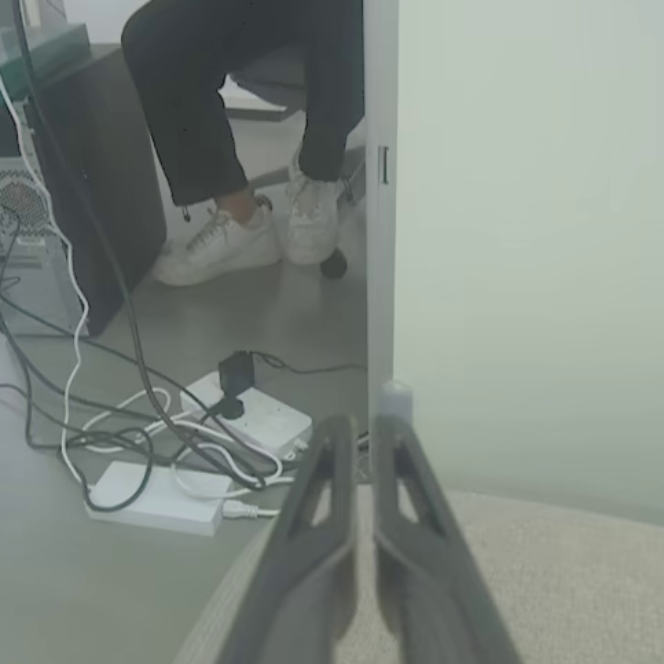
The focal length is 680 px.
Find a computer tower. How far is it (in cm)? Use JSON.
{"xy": [91, 124], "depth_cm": 125.6}
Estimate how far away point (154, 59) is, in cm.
128.3
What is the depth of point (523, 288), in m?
0.661
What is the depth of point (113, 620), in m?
0.800
